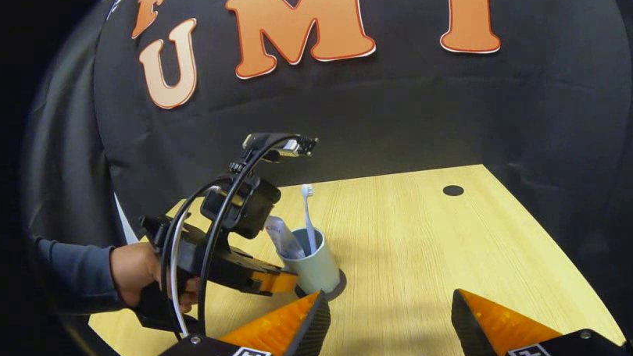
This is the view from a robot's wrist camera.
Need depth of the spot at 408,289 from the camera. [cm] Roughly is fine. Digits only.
31
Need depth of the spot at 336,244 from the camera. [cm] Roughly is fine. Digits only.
45
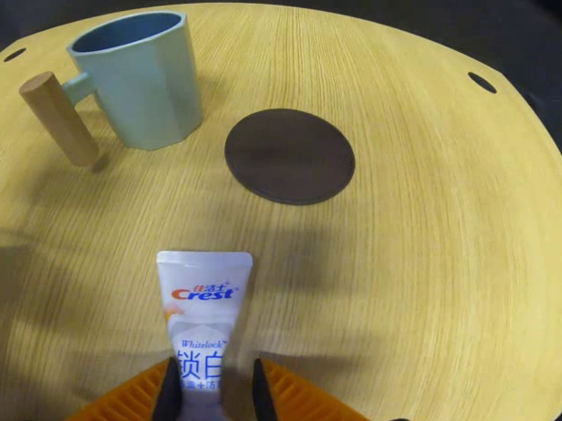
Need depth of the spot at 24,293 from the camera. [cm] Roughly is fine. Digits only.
13
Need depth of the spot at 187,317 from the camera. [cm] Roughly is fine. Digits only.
13
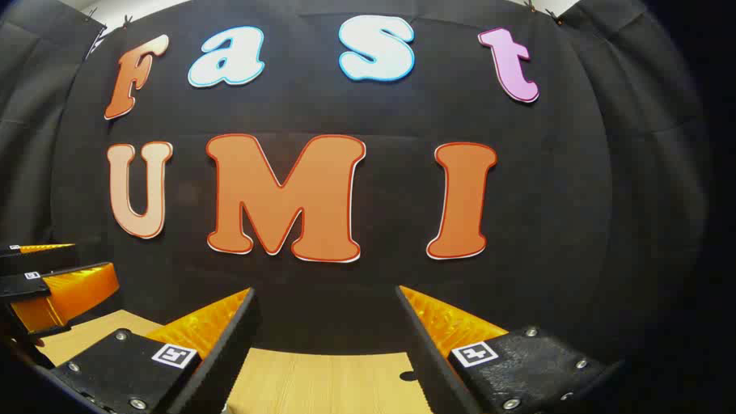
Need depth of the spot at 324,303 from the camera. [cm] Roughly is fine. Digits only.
52
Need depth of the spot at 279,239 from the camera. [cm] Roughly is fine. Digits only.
50
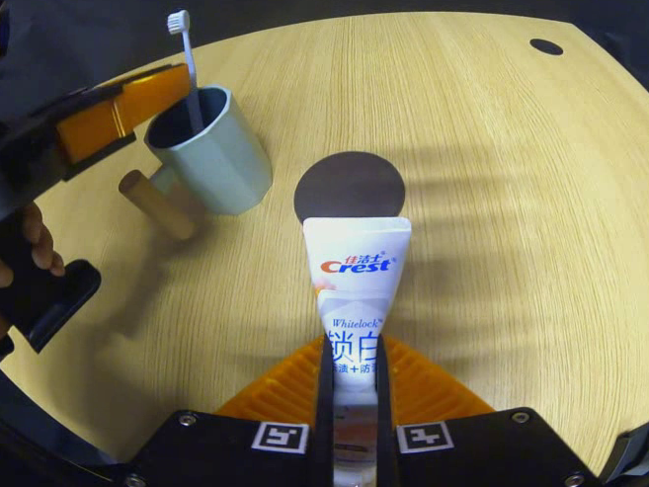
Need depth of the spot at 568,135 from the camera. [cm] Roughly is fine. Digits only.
23
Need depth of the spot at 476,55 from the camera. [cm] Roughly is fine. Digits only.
30
